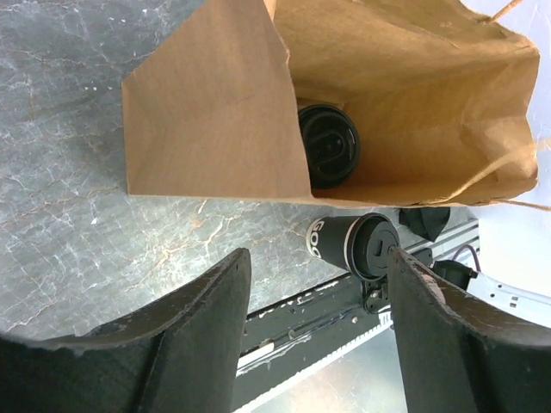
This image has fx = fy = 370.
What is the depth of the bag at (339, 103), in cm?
33.8
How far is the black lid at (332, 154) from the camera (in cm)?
38.4
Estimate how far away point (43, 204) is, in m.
0.345
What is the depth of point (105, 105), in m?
0.373
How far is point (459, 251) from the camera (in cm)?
83.6
